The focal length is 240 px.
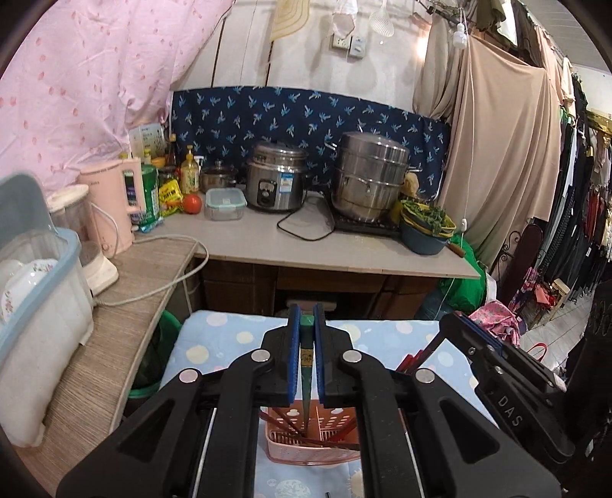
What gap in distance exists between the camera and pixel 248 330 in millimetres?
478

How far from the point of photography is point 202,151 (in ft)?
3.425

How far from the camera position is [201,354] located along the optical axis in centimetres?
40.2

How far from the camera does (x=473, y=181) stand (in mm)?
997

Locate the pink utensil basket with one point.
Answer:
[314, 451]

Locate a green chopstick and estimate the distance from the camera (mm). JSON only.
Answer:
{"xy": [306, 367], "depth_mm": 114}

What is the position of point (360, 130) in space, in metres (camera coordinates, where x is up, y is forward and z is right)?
(0.570, 1.021, 0.261)

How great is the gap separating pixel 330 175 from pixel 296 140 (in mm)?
259

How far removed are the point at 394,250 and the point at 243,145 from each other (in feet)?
2.756

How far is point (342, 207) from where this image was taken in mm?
890

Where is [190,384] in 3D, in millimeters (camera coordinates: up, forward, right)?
(-45, 61, -38)

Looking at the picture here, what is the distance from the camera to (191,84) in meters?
0.898

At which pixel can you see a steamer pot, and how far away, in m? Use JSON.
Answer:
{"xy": [369, 176], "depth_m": 0.769}

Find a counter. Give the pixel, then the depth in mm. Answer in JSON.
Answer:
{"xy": [267, 238], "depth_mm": 758}

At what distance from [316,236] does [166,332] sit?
602 mm

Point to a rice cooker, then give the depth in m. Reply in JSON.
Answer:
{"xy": [275, 179], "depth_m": 0.840}

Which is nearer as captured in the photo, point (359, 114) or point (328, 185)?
point (359, 114)

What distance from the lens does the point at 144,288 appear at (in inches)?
16.74

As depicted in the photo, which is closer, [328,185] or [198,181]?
[198,181]

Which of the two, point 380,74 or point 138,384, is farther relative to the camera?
point 380,74

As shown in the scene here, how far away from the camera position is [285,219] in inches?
35.42

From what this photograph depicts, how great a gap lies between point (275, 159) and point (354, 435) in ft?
2.758
